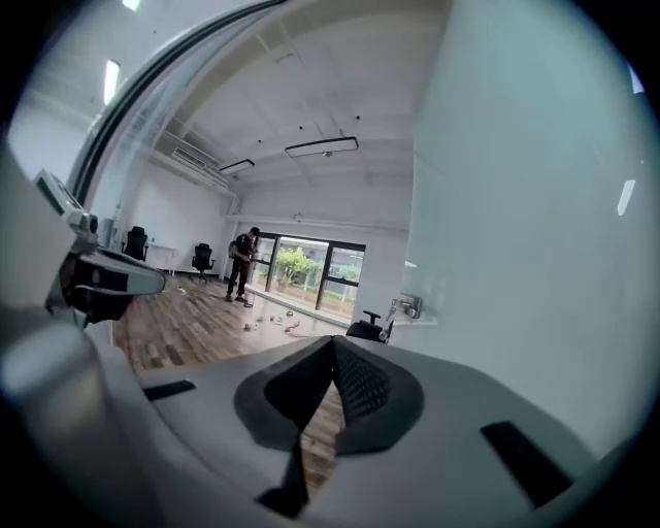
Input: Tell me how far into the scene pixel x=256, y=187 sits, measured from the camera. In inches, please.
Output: The depth is 180.3 in.
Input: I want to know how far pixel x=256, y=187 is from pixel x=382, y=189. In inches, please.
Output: Best guess: 155.1 in.
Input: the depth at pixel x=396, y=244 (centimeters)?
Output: 297.4 cm from the camera.
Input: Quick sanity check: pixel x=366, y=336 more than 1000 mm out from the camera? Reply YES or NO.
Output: YES.
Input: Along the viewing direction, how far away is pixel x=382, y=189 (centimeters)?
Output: I'd estimate 311.5 cm.
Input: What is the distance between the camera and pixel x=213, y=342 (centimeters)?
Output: 142.8 cm, roughly.
